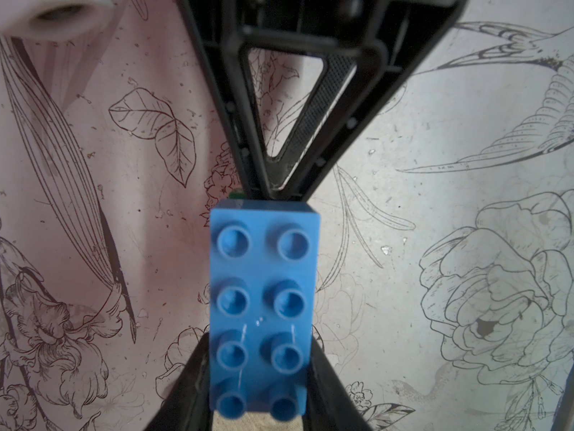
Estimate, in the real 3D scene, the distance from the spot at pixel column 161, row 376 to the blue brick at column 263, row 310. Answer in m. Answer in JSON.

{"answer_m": 0.163}

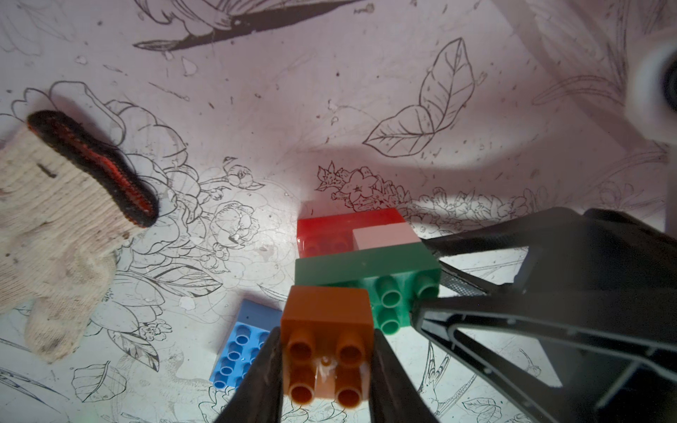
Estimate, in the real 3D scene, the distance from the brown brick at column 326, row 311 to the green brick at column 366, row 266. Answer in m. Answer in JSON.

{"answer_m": 0.030}

